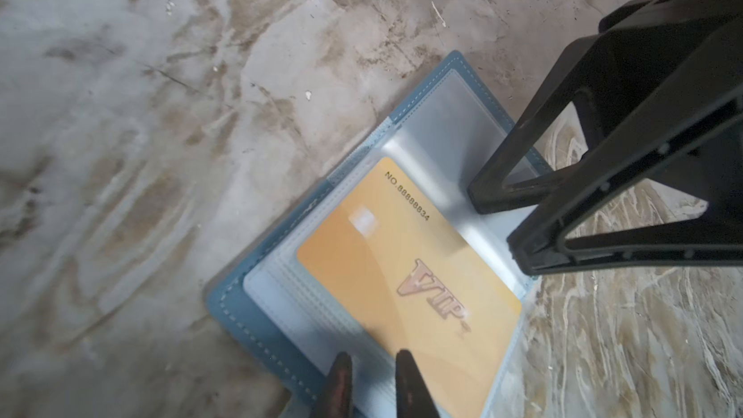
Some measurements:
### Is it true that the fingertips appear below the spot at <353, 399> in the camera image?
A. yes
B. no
B. no

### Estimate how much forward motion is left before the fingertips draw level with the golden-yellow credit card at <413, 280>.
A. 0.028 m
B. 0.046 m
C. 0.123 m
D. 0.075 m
A. 0.028 m

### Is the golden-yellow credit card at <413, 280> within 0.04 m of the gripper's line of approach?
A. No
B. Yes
B. Yes

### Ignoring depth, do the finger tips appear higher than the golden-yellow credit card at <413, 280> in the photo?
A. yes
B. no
B. no

